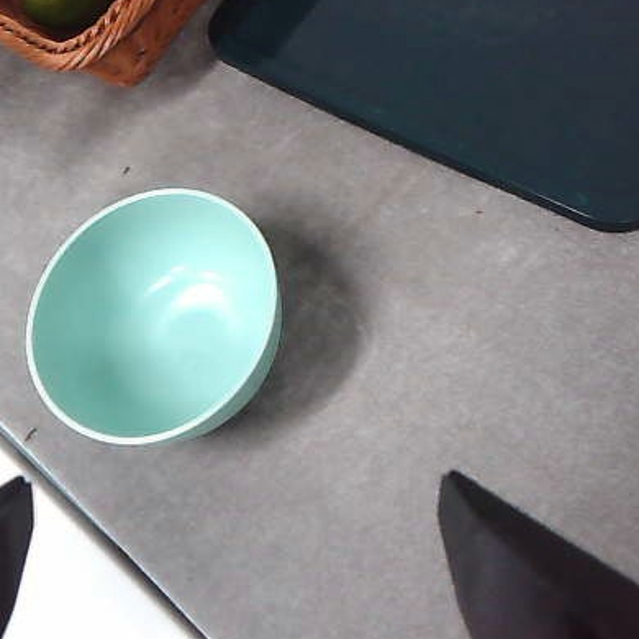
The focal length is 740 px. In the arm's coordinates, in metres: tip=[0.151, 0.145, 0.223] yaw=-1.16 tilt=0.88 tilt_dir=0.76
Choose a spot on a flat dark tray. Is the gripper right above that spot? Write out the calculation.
Flat dark tray: at (485, 61)
Going straight down, the gripper lands at: (426, 600)
Gap right in the picture ≈ 0.056 m
Gap up in the picture ≈ 0.249 m
Picture right, in the arm's axes = (cos(yaw), sin(yaw)) = (cos(-1.16), sin(-1.16)) = (0.399, -0.917)
Picture up, in the arm's axes = (-sin(yaw), cos(yaw)) = (0.917, 0.399)
Move = gap right · picture right + gap up · picture up = 0.056 · (0.399, -0.917) + 0.249 · (0.917, 0.399) = (0.251, 0.048) m
Goal = tip + move = (0.151, 0.145) + (0.251, 0.048) = (0.402, 0.193) m
Distance to move = √(0.251² + 0.048²) = 0.256 m
Lined up (within 0.02 m)? 0.256 ≥ 0.02, so no
